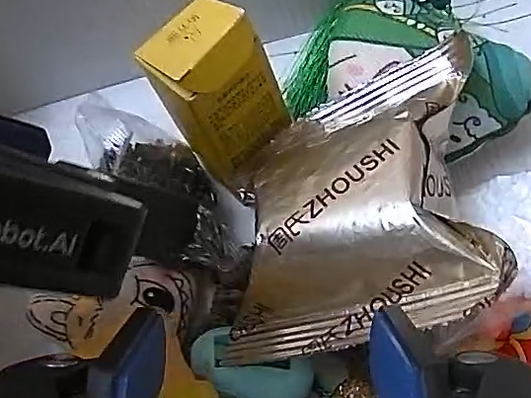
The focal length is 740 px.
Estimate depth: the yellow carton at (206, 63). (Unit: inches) Approximately 8.6 in.
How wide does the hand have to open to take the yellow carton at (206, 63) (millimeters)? Approximately 35 mm.
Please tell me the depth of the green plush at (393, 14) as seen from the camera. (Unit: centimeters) Approximately 25.7 cm.
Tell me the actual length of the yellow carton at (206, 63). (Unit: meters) Approximately 0.053 m.
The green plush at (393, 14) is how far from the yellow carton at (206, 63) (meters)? Approximately 0.077 m.
